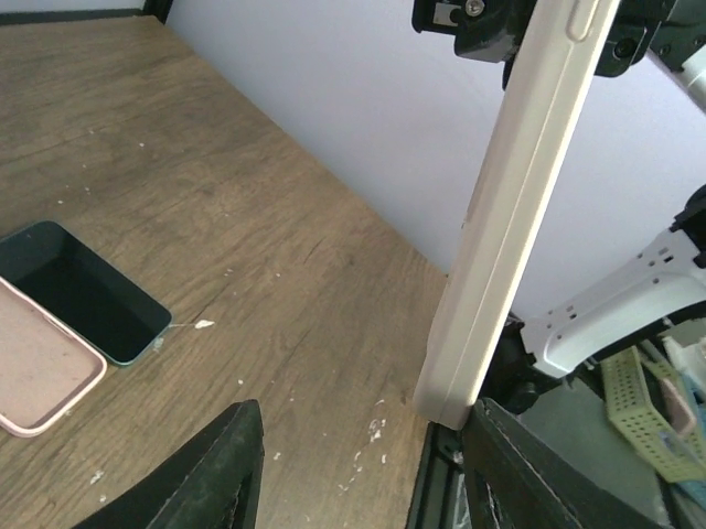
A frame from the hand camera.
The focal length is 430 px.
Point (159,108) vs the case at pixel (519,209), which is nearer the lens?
The case at pixel (519,209) is in front.
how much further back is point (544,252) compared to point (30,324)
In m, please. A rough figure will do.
It's 0.45 meters farther away.
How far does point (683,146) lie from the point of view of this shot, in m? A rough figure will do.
About 0.63 meters from the camera.
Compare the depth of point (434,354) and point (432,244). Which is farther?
Point (432,244), it's more distant.
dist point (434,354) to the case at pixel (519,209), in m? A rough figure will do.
It comes to 0.03 meters.
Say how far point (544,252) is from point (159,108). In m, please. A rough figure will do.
Around 0.67 meters, point to point.
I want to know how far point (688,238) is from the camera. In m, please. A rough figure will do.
About 0.39 meters from the camera.
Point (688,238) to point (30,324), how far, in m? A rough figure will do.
The distance is about 0.57 meters.
